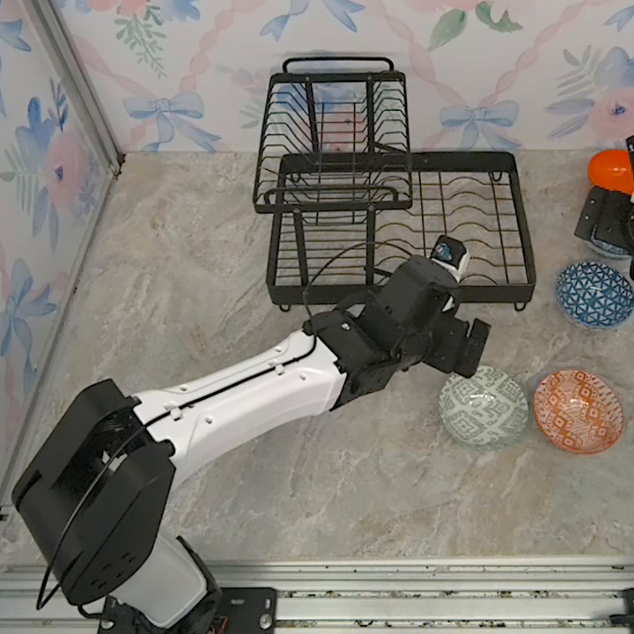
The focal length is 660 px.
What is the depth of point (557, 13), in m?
1.04
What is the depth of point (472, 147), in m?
1.26
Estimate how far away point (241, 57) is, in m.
1.10
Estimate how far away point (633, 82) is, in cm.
113.8
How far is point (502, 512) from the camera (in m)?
0.84
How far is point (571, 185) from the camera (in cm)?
118.5
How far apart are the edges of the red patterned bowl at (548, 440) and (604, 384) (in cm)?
10.8
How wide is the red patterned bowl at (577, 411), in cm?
12.1
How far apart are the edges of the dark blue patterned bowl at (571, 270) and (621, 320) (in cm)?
10.4
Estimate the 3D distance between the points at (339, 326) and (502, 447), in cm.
39.0
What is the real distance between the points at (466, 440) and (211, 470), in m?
0.34
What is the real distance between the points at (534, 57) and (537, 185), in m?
0.23
